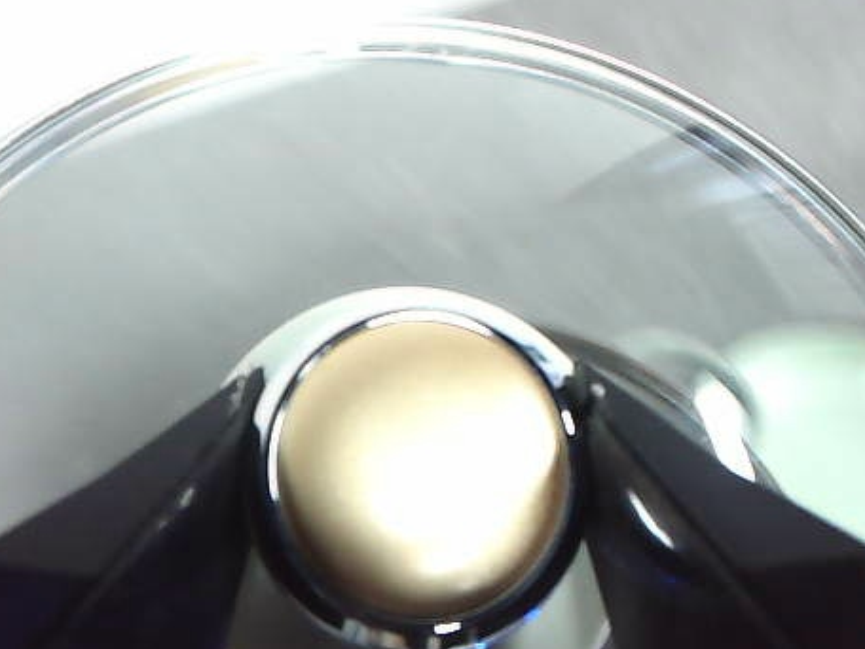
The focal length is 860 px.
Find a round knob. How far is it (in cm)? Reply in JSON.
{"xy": [425, 463], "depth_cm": 10.0}
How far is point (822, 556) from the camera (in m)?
0.075
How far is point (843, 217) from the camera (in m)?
0.221
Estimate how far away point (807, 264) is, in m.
0.611
